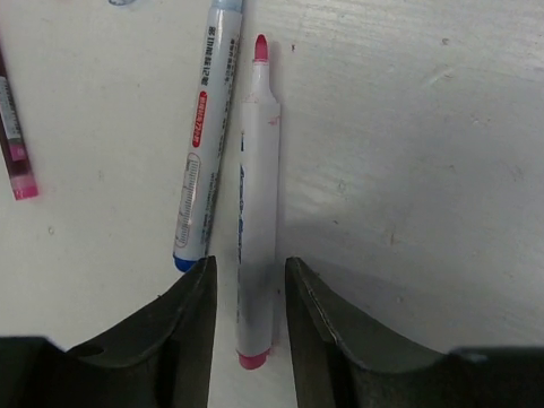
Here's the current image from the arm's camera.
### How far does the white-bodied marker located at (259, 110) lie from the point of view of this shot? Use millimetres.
138 millimetres

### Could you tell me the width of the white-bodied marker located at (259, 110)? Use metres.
0.012 metres

